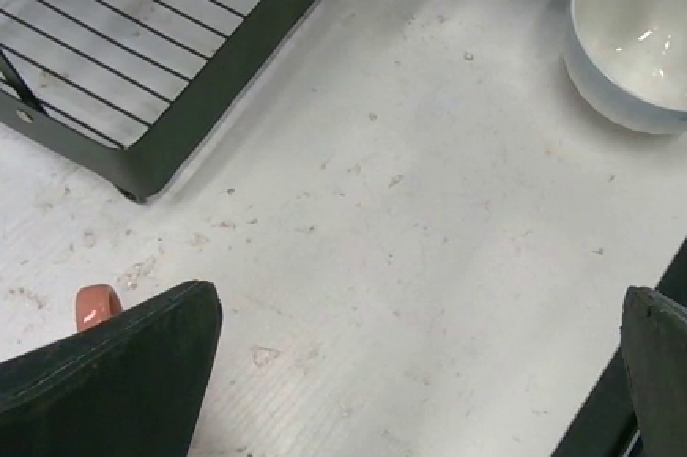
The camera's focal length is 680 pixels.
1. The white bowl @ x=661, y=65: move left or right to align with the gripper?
left
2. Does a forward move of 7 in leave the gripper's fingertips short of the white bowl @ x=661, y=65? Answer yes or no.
yes
